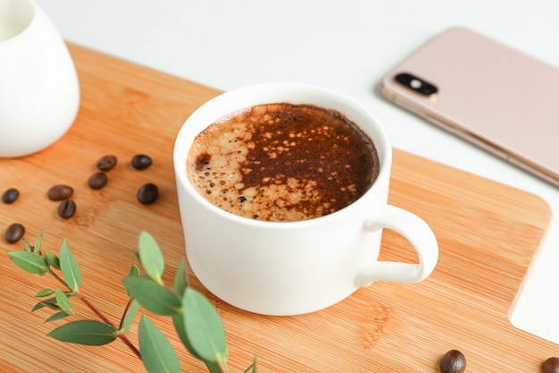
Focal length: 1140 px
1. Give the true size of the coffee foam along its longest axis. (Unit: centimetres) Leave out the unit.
7.8
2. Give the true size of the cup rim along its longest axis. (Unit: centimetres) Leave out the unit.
8.7
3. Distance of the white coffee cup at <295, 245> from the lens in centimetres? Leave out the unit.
42.6
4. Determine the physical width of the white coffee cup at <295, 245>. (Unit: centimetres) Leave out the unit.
8.8
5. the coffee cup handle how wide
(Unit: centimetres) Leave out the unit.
3.0
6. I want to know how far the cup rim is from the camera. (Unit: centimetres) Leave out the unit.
48.6
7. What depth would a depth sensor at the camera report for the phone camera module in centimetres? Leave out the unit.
60.0
